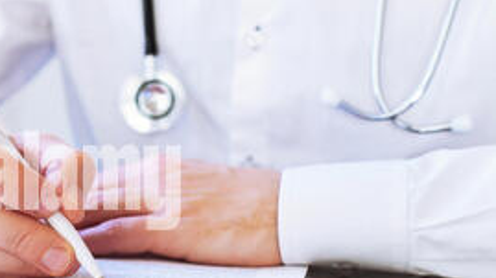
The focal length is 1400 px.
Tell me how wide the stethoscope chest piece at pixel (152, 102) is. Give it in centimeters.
4.8 cm

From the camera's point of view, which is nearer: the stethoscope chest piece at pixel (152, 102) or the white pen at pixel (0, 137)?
the white pen

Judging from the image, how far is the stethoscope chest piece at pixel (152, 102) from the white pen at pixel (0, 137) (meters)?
0.340 m

